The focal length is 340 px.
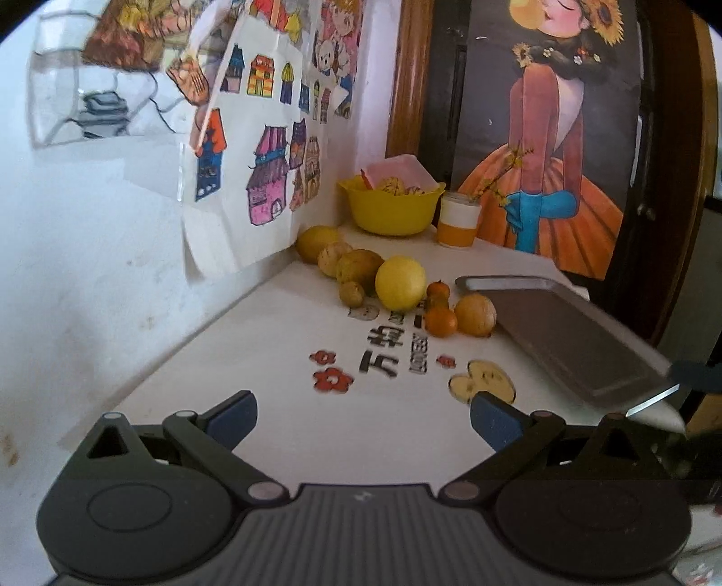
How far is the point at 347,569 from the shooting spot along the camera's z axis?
0.124ft

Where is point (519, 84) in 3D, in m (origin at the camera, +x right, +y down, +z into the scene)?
(0.455, -0.664, 0.725)

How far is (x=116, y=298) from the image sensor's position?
7.11 inches

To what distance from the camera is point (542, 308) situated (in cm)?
42.0

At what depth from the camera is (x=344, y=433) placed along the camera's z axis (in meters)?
0.205

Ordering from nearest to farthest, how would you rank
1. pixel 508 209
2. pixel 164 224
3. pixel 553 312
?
pixel 164 224
pixel 553 312
pixel 508 209

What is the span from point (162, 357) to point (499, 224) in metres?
0.953

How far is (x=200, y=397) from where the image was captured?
0.211m

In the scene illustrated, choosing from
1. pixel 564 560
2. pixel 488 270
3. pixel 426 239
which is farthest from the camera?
pixel 426 239

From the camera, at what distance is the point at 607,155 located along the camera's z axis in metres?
0.743

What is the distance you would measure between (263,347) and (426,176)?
1.761 feet

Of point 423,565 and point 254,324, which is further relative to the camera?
point 254,324

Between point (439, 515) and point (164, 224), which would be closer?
point (439, 515)

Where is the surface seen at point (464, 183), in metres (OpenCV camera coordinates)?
(0.300, -0.380, 0.906)

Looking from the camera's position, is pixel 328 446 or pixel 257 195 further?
pixel 257 195

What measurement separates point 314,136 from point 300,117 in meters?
0.095

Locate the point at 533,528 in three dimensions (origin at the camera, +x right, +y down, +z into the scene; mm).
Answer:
(29, 36, 42)

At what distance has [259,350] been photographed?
27.2cm

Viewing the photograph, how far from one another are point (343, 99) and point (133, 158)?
1.572ft

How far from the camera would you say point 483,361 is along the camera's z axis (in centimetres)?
29.8

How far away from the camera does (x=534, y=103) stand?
74.1cm

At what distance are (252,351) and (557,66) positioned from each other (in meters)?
1.092

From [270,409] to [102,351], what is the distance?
0.125 meters
